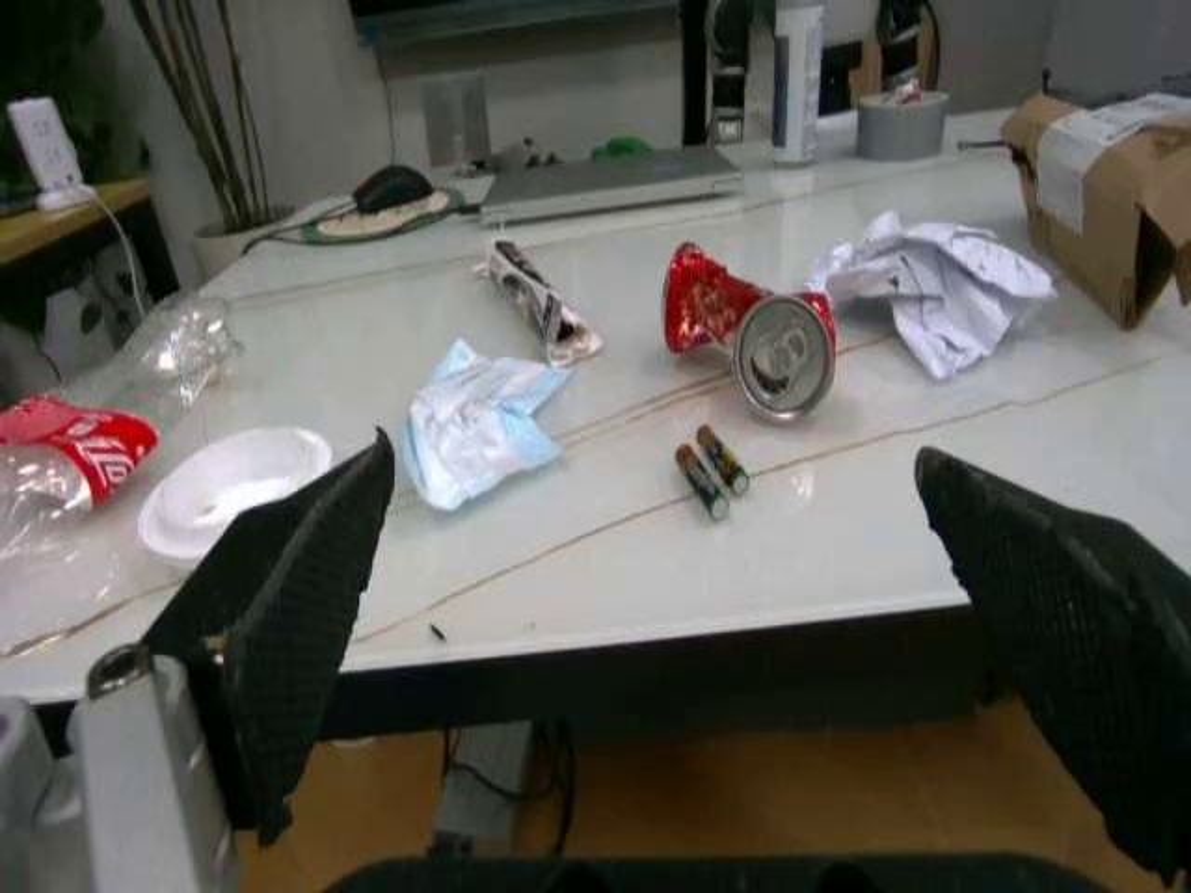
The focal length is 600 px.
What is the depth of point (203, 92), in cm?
214.7
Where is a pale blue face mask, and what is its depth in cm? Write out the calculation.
Pixel: (469, 436)
Opposite edges: (411, 413), (557, 455)
Size in the image = sqrt((557 - 411)**2 + (455 - 413)**2) = 152 px
Real size ~ 8.7 cm
Distance = focal length * real size / size in the image = 600 * 8.7 / 152 = 34.3 cm
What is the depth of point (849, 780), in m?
1.052
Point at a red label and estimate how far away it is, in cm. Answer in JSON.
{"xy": [105, 445], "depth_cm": 33.9}
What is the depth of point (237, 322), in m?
0.556
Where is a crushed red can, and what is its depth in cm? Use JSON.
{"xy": [778, 335], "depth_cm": 33.0}
